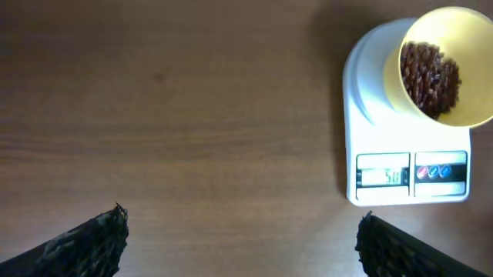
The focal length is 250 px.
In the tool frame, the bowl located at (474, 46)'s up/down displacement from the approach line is 2in up.
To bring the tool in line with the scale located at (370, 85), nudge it right.
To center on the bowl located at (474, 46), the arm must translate right.
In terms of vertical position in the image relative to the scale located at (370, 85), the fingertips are further down.
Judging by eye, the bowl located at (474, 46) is 10in from the camera.
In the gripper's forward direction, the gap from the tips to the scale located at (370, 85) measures 8in.
